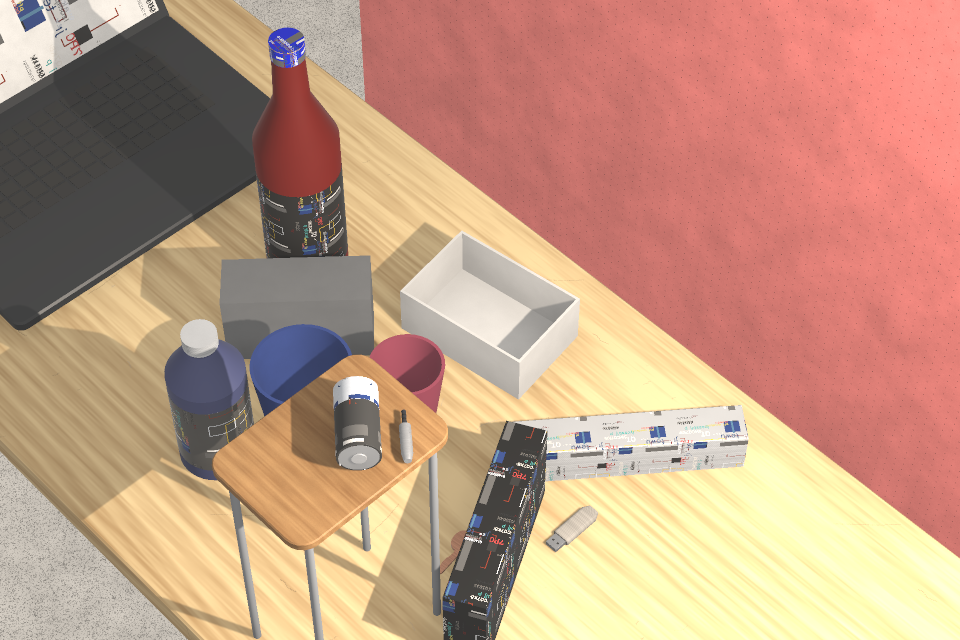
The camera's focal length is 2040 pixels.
The distance separating the block seen at x=297, y=299 and the battery seen at x=357, y=423 is roughly 0.4 m.
Looking through the camera, the spot at pixel x=191, y=151 is about 2.0 m away.
The direct distance between the laptop seen at x=107, y=142 and the bottle seen at x=298, y=161 works out to 0.3 m.
In camera coordinates, the bottle seen at x=298, y=161 has a depth of 1.7 m.
Measured from the camera, the farther of the laptop seen at x=107, y=142 and the battery seen at x=357, y=423 is the laptop.
Seen from the camera, the spot at pixel x=77, y=122 lies at a depth of 2.0 m.
The block seen at x=297, y=299 is at a depth of 1.8 m.
Of the spot at pixel x=614, y=451 and the spot at pixel x=217, y=78, nearest the camera position is the spot at pixel x=614, y=451.
